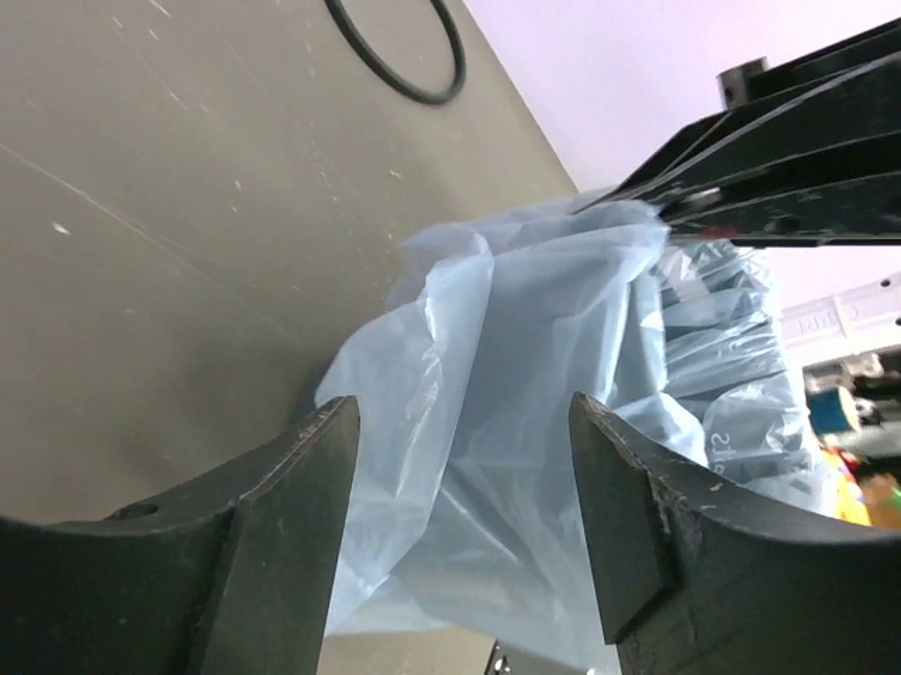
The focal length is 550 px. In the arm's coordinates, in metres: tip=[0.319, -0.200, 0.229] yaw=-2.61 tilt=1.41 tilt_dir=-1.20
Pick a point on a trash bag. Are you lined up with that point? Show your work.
Trash bag: pixel (524, 308)
Spot straight below the gripper: (179, 506)
Error right in the picture ≈ 0.033 m
Error up in the picture ≈ 0.047 m
Picture right, in the arm's axes = (cos(yaw), sin(yaw)) = (cos(-2.61), sin(-2.61)) = (-0.862, -0.507)
Picture up, in the arm's axes = (-sin(yaw), cos(yaw)) = (0.507, -0.862)
Move = error right · picture right + error up · picture up = 0.033 · (-0.862, -0.507) + 0.047 · (0.507, -0.862) = (-0.005, -0.057) m
New position = tip + move = (0.319, -0.200) + (-0.005, -0.057) = (0.314, -0.257) m
Distance to move = √((-0.005)² + (-0.057)²) = 0.057 m
Lined up (within 0.02 m)? 0.057 ≥ 0.02, so no
